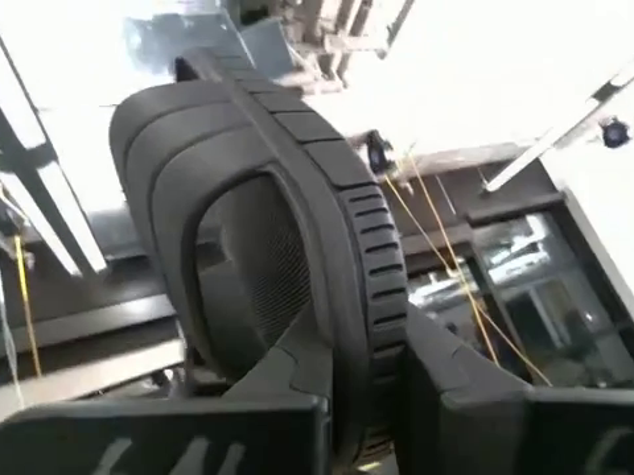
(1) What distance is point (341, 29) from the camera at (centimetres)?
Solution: around 199.5 centimetres
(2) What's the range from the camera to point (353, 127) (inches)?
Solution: around 130.5 inches
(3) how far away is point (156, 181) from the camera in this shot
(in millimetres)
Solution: around 120 millimetres
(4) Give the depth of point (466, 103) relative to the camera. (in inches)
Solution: around 135.7 inches
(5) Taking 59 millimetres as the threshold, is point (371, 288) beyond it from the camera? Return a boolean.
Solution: true
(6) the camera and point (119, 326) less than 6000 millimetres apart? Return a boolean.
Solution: true
